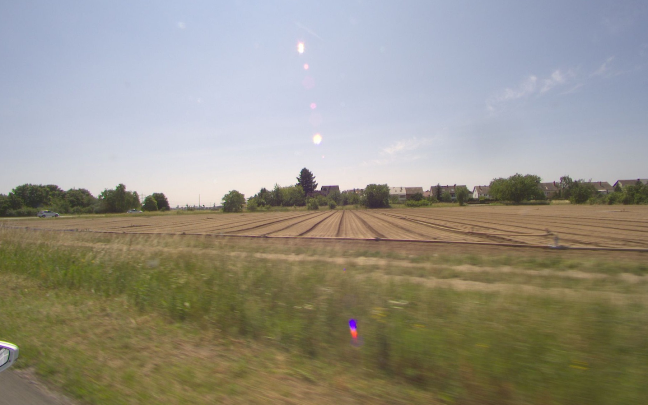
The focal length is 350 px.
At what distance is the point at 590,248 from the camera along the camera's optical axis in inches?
442

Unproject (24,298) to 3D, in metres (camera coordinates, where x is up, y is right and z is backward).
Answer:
(-1.68, -5.45, -6.49)

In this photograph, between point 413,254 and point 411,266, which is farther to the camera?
point 413,254

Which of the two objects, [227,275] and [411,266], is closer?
[227,275]

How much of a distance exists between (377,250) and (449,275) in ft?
13.2

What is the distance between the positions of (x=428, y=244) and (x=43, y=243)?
1215cm

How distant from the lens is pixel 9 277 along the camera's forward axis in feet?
27.4

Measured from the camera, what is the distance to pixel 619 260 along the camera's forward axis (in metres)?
8.62

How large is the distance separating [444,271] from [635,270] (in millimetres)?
3804

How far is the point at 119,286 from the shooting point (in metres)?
6.68

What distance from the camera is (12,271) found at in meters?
9.13

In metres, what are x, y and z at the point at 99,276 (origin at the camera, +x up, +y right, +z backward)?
(-1.40, -4.40, -6.97)

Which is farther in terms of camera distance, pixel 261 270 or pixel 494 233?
pixel 494 233

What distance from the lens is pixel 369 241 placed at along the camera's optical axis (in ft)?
46.6

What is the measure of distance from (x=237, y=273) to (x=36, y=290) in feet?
15.7

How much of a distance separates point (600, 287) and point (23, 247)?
1356 centimetres

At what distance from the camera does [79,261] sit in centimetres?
871

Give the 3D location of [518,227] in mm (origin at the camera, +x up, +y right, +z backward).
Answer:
(-1504, 12071, -21620)

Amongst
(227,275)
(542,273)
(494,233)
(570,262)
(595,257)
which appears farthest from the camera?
(494,233)

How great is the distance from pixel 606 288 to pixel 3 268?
13.8 m

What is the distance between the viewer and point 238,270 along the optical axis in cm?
609

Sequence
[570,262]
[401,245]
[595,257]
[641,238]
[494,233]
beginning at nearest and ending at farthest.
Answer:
[570,262] → [595,257] → [401,245] → [641,238] → [494,233]

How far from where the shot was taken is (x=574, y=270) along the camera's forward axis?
740cm
